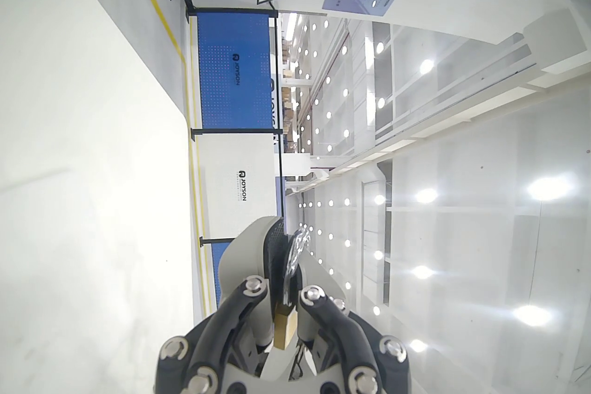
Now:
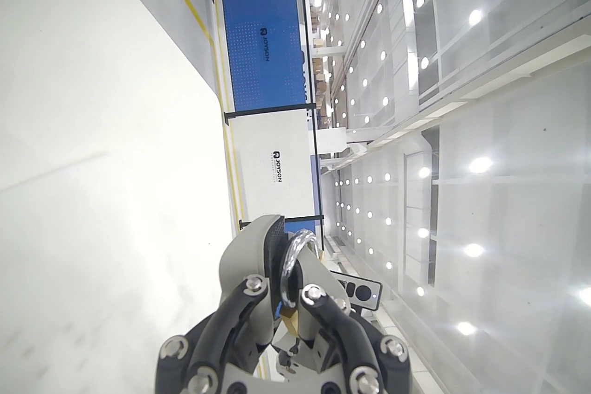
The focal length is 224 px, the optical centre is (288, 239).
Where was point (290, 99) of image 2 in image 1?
[258, 122]
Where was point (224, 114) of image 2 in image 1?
[191, 131]
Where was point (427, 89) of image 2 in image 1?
[383, 126]
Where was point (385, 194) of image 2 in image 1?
[345, 217]
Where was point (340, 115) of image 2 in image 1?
[305, 142]
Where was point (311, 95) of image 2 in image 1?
[278, 121]
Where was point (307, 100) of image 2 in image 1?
[275, 125]
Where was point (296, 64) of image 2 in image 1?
[265, 91]
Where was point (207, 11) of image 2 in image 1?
[181, 29]
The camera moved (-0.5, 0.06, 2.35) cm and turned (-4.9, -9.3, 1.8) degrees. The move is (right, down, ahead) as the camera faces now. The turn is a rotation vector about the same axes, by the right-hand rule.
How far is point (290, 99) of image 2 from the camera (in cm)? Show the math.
Match in image 1: (258, 122)
Lens distortion: small
Corrected for the turn = (258, 122) rotated by (4.9, 9.3, -1.8) degrees = (290, 98)
Shift in y = 98 - 99 = -1 px, too small to triangulate
Depth by eye ≈ 262.5 cm
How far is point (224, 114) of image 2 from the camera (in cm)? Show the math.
Match in image 1: (191, 131)
Lens distortion: small
Corrected for the turn = (191, 131) rotated by (4.9, 9.3, -1.8) degrees = (225, 116)
Shift in y = 116 - 114 = 2 px, too small to triangulate
Depth by eye ≈ 271.6 cm
